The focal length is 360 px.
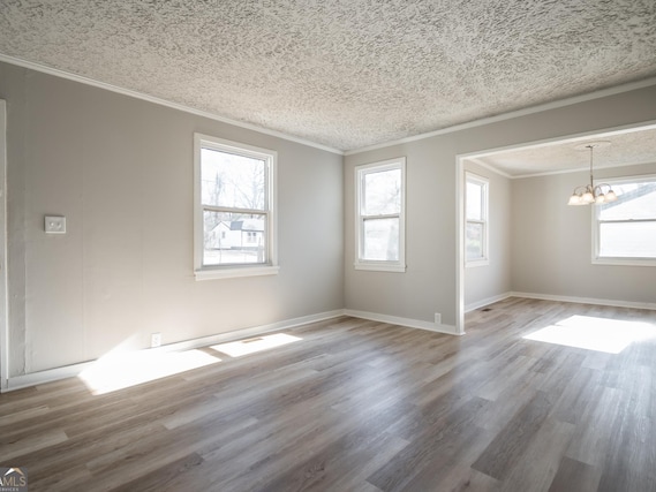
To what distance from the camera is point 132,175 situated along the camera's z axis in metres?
3.40

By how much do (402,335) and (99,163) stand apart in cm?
376

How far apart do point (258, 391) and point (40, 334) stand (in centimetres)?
187

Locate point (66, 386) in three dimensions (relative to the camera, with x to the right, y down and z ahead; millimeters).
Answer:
(-2118, 1137, 2853)

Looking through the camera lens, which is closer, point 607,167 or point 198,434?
point 198,434

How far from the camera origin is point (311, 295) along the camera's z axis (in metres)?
5.25

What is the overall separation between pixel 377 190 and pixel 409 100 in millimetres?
1859

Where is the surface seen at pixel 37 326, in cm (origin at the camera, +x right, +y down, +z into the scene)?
(-238, 66, 288)

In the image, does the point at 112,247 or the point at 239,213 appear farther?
the point at 239,213

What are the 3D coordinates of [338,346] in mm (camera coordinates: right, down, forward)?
(113, 1125, 4006)

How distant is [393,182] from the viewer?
5.27m

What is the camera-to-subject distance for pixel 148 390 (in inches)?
110

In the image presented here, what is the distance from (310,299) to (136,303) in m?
2.42

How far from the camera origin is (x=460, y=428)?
2.25 m

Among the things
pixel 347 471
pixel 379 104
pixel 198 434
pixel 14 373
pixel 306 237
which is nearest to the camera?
pixel 347 471

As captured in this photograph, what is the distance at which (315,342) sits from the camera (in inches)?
163

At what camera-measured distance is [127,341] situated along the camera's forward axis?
3362mm

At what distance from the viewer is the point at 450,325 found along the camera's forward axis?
4587mm

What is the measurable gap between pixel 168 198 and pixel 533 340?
4415 mm

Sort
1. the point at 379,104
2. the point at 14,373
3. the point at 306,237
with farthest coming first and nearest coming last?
the point at 306,237 → the point at 379,104 → the point at 14,373

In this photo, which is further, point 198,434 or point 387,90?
point 387,90

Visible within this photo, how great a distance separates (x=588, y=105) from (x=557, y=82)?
0.53 m

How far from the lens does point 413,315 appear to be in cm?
497
